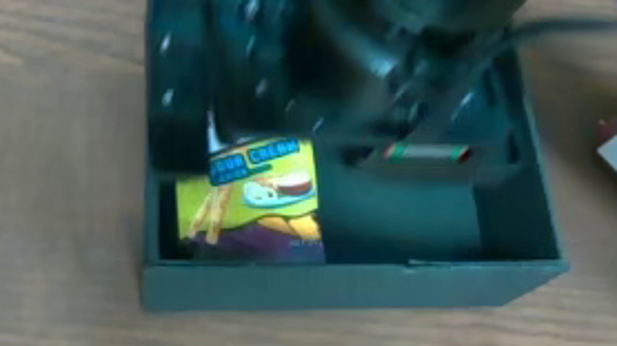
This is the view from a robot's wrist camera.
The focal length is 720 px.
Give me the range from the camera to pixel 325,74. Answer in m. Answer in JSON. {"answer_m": 0.224}
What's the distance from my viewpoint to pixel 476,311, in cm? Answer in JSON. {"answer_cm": 41.5}
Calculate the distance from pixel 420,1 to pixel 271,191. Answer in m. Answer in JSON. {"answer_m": 0.209}
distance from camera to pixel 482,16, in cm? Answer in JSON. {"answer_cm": 18.8}
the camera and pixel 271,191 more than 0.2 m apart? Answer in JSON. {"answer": true}
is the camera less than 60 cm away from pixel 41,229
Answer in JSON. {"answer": true}
